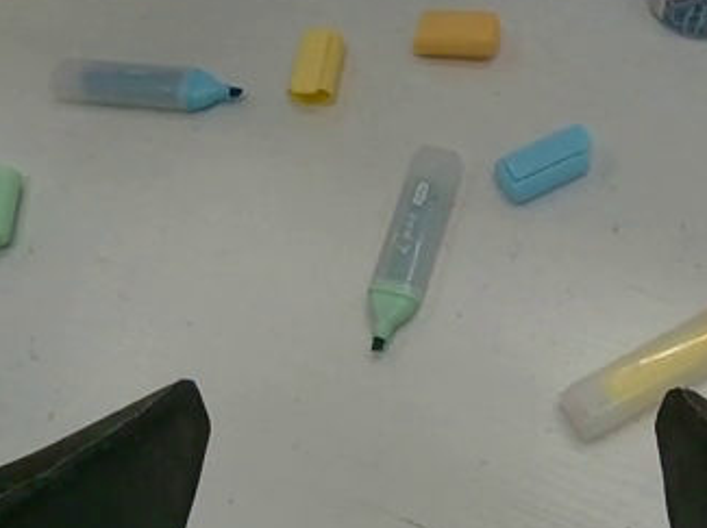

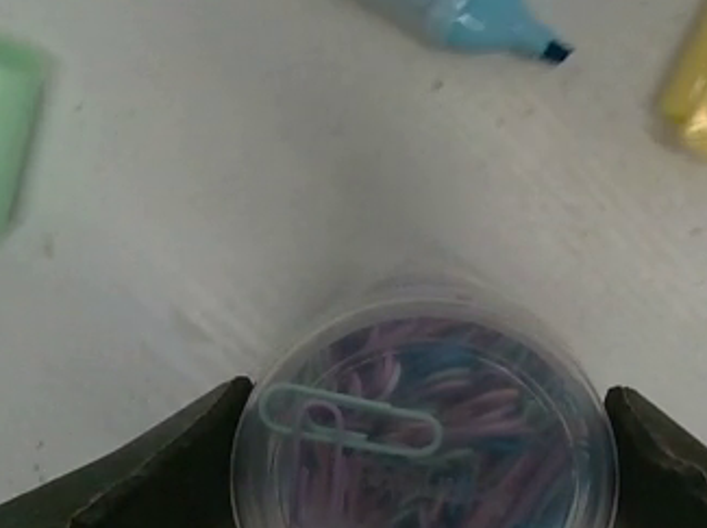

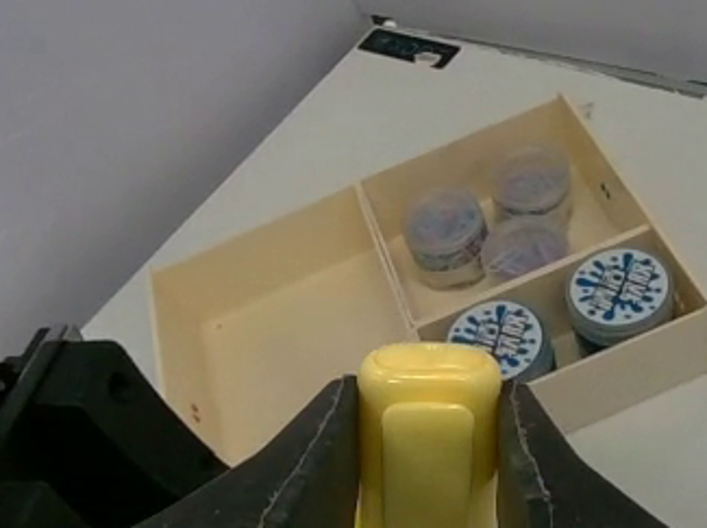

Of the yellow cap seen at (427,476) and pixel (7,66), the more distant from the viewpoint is pixel (7,66).
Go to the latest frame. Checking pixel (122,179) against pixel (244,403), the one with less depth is pixel (244,403).
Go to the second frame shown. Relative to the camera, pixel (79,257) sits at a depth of 21 cm.
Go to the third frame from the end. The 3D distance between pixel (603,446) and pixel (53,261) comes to 27 cm.
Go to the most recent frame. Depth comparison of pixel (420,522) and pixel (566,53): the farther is pixel (566,53).
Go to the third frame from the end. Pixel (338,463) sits 36 cm from the camera.
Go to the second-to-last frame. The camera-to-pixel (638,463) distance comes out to 11 cm.
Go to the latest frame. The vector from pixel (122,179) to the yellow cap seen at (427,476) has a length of 68 cm.
